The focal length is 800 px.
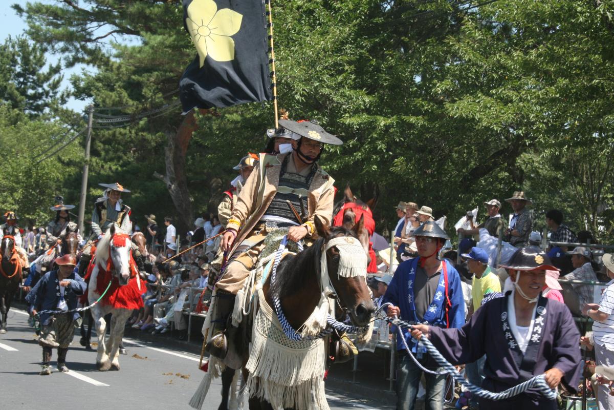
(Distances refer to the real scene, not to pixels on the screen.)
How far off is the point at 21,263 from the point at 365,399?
424 inches

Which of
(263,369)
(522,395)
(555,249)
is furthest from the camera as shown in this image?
(555,249)

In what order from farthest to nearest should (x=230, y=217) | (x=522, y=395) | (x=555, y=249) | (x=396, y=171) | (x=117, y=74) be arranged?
(x=117, y=74) > (x=396, y=171) > (x=555, y=249) > (x=230, y=217) > (x=522, y=395)

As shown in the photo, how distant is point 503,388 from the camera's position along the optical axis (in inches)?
205

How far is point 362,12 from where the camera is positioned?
1923cm

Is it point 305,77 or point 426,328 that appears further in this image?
point 305,77

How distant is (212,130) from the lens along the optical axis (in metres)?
21.8

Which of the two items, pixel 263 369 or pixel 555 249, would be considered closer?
pixel 263 369

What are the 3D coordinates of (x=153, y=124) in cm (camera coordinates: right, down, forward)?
(-655, -341, 3416)

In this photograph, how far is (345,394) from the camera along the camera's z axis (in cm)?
1186

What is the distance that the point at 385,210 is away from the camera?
20219mm

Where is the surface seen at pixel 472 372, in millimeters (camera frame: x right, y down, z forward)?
(1998, 2029, 9711)

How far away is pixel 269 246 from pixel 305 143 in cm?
101

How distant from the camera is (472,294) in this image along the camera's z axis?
32.5 feet

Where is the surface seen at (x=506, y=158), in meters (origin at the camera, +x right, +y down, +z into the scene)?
(4.70, -1.10, 18.92)

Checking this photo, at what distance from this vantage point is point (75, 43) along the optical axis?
32.0 m

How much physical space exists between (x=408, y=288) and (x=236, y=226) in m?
1.72

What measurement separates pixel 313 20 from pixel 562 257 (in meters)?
9.64

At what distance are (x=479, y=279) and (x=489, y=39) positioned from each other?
31.2 ft

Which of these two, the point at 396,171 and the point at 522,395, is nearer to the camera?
the point at 522,395

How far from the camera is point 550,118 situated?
1423 centimetres

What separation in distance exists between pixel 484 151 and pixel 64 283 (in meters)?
10.1

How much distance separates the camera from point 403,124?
17391mm
